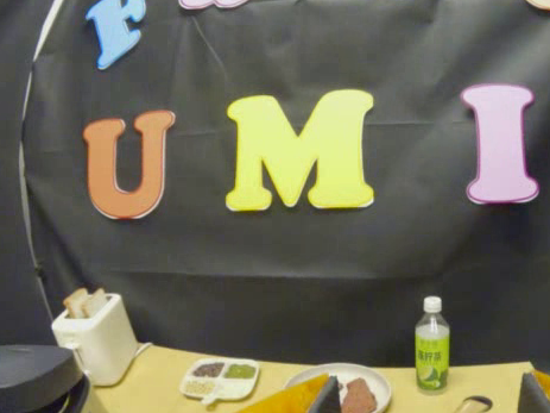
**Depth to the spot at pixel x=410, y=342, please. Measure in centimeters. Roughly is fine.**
85 cm

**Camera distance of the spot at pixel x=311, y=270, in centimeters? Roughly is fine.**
90 cm

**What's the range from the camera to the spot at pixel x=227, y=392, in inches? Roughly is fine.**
26 in

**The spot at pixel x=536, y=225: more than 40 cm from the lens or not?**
yes

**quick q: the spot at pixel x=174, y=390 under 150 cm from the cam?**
yes

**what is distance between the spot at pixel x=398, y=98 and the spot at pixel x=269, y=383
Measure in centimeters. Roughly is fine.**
78 cm

